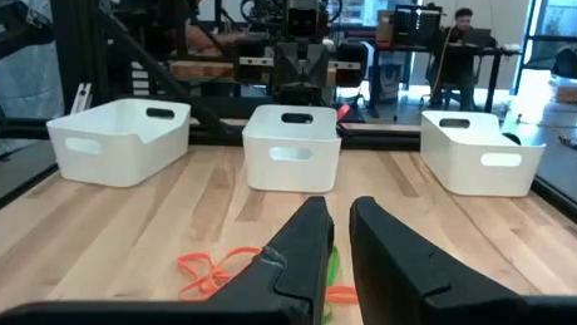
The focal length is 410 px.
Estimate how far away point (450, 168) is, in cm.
59.2
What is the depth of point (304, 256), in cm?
7.2
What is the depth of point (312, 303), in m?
0.06
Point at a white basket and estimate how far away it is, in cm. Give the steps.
Location: (117, 143)
Endpoints: (58, 163), (189, 123)
Size in the image = sqrt((189 - 58)**2 + (163 - 123)**2) = 137 px
Actual size ~ 19.8 cm
Depth = focal length * actual size / size in the image = 410 * 19.8 / 137 = 59.3 cm
